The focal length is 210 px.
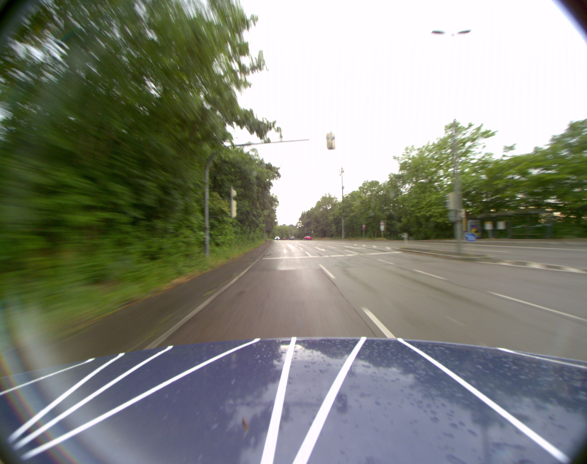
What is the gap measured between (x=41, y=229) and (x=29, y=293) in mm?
1615

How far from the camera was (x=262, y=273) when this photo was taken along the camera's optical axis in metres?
8.71

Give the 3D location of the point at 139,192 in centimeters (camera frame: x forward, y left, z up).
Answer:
(562, 422, 113)

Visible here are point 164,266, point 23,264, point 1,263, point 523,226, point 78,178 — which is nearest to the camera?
point 1,263

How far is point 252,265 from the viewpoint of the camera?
10337 mm

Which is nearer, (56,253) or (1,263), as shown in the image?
(1,263)

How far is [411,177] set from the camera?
34.2 meters

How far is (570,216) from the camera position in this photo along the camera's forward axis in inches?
678

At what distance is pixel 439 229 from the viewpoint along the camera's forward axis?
28884 mm

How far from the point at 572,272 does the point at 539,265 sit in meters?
1.29

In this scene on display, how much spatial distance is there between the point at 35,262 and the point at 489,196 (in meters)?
31.8

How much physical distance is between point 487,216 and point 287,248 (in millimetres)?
21501

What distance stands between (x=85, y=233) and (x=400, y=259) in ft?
37.0

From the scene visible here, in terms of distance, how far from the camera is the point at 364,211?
4009 cm

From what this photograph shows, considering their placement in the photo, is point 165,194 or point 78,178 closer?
point 78,178

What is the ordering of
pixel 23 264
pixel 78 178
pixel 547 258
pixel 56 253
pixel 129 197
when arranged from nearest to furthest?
pixel 23 264
pixel 56 253
pixel 78 178
pixel 129 197
pixel 547 258

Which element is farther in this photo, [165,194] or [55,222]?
[165,194]

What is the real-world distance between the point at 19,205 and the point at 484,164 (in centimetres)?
3445

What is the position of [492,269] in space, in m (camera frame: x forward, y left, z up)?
(6.97, -6.71, -1.18)

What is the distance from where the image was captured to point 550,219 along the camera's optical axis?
1781 centimetres

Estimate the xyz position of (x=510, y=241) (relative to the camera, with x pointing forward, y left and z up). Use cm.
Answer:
(1700, -1780, -62)

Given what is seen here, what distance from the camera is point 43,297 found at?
138 inches

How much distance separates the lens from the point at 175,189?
7284 millimetres
